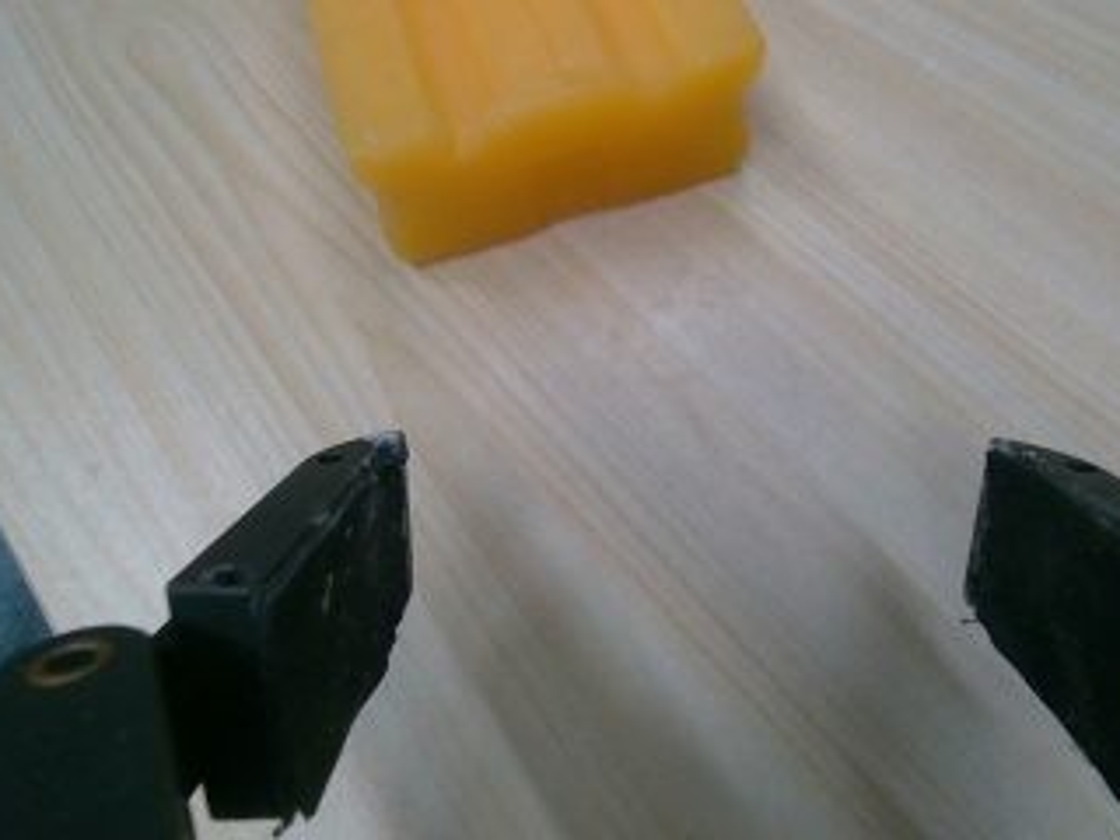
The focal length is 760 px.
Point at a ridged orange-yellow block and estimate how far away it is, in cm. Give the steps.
Pixel: (530, 113)
Edges: (341, 131), (747, 131)
Span in pixels = 747 − 341 = 406 px
Real span ≈ 7.3 cm
Distance from the camera = focal length × real span ÷ span in pixels = 760 × 7.3 ÷ 406 = 13.7 cm
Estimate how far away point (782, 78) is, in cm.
15.9
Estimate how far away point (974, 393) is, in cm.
13.3
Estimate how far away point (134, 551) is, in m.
0.13
